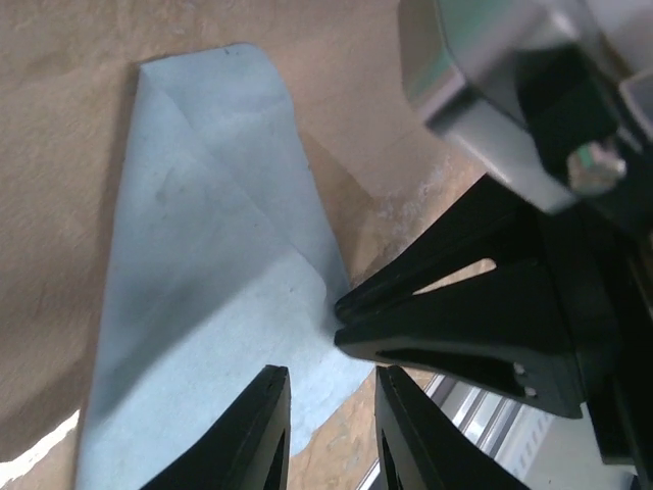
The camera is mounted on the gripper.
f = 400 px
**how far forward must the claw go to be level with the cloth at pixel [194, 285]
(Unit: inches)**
About 1.1 inches, forward only.

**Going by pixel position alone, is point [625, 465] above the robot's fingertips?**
No.

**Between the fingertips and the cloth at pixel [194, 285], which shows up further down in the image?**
In the image, the fingertips appear further down.

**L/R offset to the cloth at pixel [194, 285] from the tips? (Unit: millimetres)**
For the cloth at pixel [194, 285]: 40 millimetres left.

